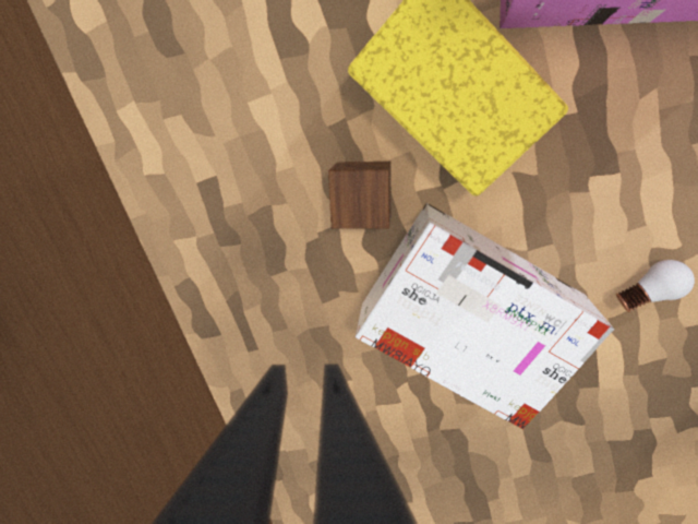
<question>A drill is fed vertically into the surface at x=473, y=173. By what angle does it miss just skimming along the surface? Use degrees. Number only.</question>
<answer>90</answer>
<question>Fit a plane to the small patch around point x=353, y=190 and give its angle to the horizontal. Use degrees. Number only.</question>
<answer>0</answer>
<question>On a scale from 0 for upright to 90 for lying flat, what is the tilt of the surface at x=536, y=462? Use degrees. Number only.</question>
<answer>90</answer>
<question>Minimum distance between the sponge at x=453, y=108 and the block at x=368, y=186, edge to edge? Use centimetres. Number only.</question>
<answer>2.1</answer>
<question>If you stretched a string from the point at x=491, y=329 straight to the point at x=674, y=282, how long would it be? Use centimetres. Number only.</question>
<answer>11.1</answer>
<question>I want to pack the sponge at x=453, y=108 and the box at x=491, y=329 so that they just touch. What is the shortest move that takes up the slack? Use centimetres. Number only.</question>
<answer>2.2</answer>
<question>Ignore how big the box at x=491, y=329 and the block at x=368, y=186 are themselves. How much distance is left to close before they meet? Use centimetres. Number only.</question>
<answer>1.5</answer>
